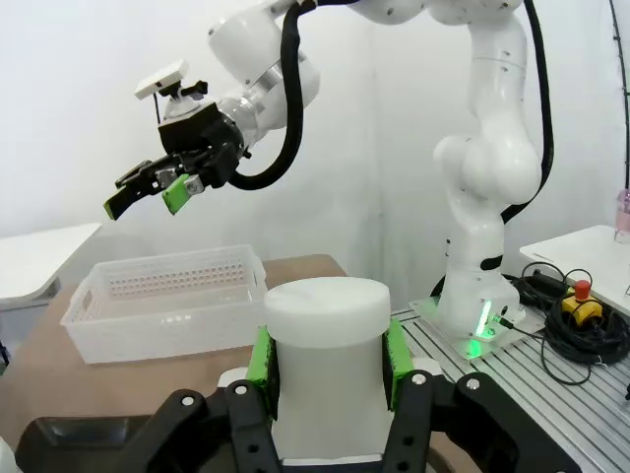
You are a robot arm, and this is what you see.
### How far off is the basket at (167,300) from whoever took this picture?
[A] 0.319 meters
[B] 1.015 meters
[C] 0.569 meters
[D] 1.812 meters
C

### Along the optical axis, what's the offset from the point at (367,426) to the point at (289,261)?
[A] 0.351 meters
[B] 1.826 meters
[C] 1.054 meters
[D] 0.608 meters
D

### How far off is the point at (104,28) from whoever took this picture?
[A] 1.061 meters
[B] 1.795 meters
A

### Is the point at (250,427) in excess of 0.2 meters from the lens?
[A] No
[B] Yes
A

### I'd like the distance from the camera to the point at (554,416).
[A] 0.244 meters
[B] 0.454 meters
B

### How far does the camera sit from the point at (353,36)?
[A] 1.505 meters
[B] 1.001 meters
A

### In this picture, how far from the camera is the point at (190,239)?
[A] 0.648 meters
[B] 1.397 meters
B

